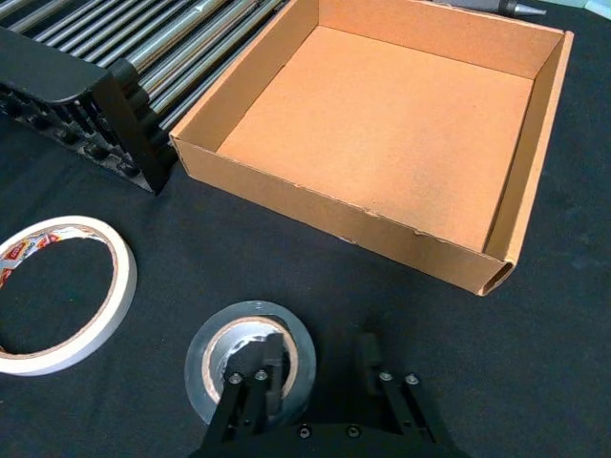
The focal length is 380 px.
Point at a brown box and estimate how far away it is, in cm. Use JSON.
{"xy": [334, 205], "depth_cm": 20.1}
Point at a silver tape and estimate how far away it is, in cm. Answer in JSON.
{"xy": [205, 354], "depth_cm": 18.3}
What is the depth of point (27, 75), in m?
0.18
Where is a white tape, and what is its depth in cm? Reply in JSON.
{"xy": [59, 291], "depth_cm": 21.7}
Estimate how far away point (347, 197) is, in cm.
24.0
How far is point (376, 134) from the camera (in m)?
0.27
